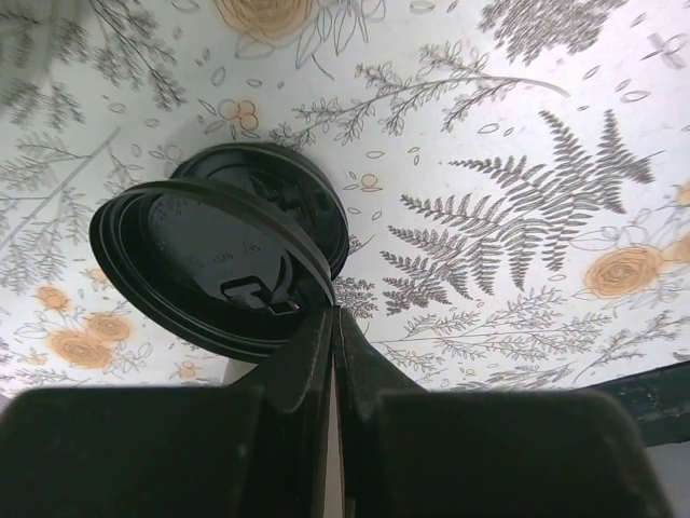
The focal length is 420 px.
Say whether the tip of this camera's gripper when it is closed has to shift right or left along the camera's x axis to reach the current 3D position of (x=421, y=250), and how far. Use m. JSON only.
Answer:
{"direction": "right", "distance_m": 0.048}

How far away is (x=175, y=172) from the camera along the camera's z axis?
0.202 m

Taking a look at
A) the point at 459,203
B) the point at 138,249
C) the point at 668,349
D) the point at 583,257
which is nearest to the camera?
the point at 138,249

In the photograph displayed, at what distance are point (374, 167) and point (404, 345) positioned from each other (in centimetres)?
14.0

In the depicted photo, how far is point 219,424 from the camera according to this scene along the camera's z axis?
3.2 cm

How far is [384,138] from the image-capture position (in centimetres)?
19.3

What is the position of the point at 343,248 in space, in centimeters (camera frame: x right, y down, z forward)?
(0.4, -0.7, 21.6)

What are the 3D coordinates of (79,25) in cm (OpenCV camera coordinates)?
(-10.1, -9.4, 16.5)

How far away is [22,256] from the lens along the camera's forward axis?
24.9 cm

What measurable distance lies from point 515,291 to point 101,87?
0.242m

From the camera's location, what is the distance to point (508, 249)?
9.20 inches

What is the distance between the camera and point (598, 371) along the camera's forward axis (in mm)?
307

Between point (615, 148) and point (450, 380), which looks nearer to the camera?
point (615, 148)

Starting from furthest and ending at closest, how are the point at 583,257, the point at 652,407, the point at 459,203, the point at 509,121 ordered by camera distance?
1. the point at 652,407
2. the point at 583,257
3. the point at 459,203
4. the point at 509,121

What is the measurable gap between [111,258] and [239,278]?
0.046 metres

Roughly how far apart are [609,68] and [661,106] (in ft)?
0.104

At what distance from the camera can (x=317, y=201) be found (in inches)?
7.87

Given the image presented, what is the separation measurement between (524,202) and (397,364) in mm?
150

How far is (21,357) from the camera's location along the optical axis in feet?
1.053

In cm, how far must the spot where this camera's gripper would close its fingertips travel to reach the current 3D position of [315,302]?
1.6

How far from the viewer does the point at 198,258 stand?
0.164 m

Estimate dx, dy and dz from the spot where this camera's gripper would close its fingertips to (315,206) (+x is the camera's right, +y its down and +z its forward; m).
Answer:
(-0.009, -0.045, 0.052)

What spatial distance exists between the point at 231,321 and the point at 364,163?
0.095 meters

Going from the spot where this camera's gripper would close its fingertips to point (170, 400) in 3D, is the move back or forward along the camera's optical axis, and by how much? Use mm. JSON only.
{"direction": "back", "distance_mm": 116}

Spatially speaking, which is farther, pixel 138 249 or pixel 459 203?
pixel 459 203

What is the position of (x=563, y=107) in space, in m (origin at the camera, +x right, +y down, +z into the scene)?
(0.098, -0.067, 0.180)
